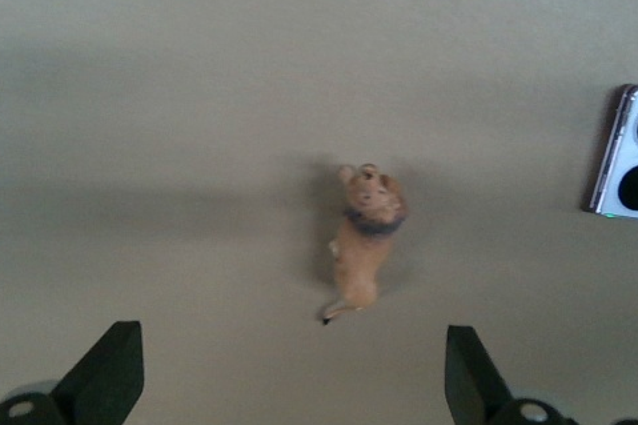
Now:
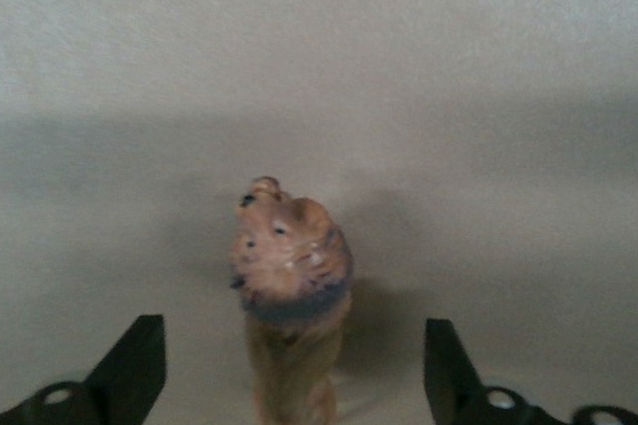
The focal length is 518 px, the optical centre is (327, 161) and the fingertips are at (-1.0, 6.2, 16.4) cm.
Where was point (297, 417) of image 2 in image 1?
[367, 285]
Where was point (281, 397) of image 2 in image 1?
[361, 274]
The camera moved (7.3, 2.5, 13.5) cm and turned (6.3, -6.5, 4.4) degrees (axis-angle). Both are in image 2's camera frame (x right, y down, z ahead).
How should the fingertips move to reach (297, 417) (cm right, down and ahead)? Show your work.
Same point in image 1: (367, 285)
Lens distortion: small
Corrected for the turn = (367, 285) rotated by (-6.3, 6.5, -4.4) degrees = (441, 344)
Parallax in x = 441 - 297 = 144 px
Pixels from centre = 441 - 327 = 114 px
Depth = (focal length * move right - pixels from centre * move ahead) / parallax = (518 * 7.3 - 114 * 13.5) / 144 = (3781.4 - 1539) / 144 = 2242.4 / 144 = 15.6 cm
Right of the camera = (x - centre x) * depth / focal length = (297 - 327) * 15.6 / 518 = -0.9 cm
Down from the camera = (y - centre y) * depth / focal length = (417 - 161) * 15.6 / 518 = 7.7 cm
Offset = (right, down, depth) - fingertips = (-0.9, 7.7, 15.6) - (-1.0, 6.2, 16.4) = (0.1, 1.5, -0.8) cm
Between the fingers? maybe
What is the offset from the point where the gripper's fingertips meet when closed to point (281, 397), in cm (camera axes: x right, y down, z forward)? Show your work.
Same point in image 1: (361, 274)
Lens distortion: small
Corrected for the turn = (361, 274) rotated by (-6.3, 6.5, -4.4) degrees = (434, 332)
Parallax in x = 434 - 281 = 153 px
Pixels from centre = 434 - 327 = 107 px
Depth = (focal length * move right - pixels from centre * move ahead) / parallax = (518 * 7.3 - 107 * 13.5) / 153 = (3781.4 - 1444.5) / 153 = 2336.9 / 153 = 15.3 cm
Right of the camera = (x - centre x) * depth / focal length = (281 - 327) * 15.3 / 518 = -1.4 cm
Down from the camera = (y - centre y) * depth / focal length = (397 - 161) * 15.3 / 518 = 7.0 cm
Offset = (right, down, depth) - fingertips = (-1.4, 7.0, 15.3) - (-1.0, 6.2, 16.4) = (-0.4, 0.8, -1.1) cm
Between the fingers? yes
